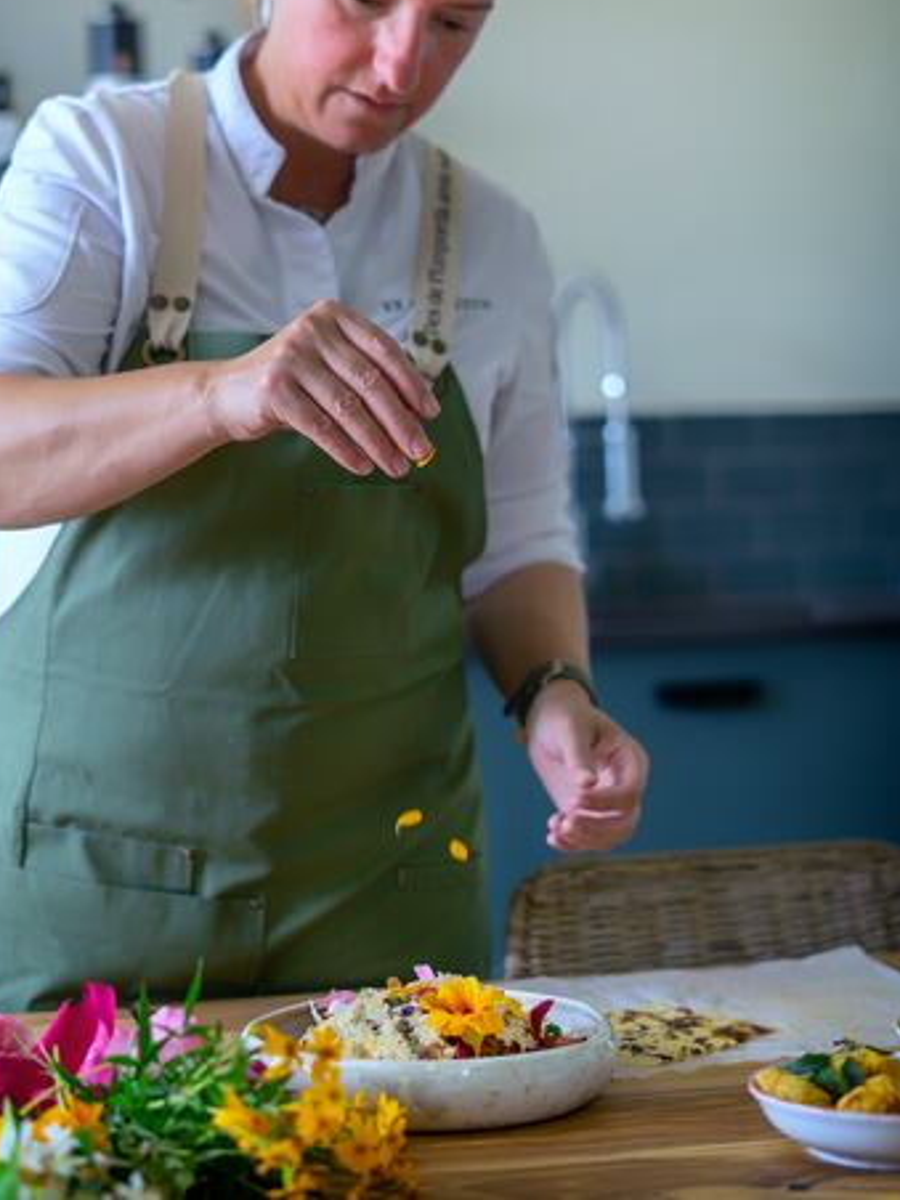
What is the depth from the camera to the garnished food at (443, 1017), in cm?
139.0
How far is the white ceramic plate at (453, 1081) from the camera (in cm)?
136.0
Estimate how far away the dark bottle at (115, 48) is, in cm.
397.5
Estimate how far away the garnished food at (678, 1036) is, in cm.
161.2
